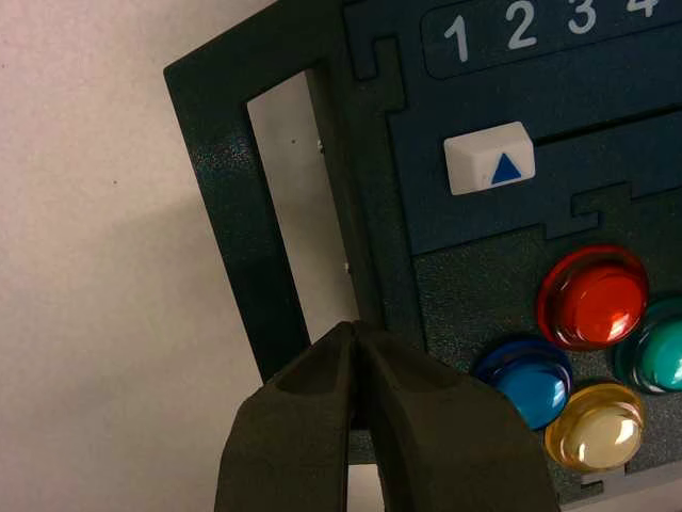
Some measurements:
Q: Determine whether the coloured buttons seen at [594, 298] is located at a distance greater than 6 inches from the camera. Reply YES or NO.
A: NO
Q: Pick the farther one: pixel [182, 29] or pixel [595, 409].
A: pixel [182, 29]
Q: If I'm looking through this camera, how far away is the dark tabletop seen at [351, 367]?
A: no dark tabletop in view
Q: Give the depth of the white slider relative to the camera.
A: 4.3 inches
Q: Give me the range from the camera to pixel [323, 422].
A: 3.0 inches
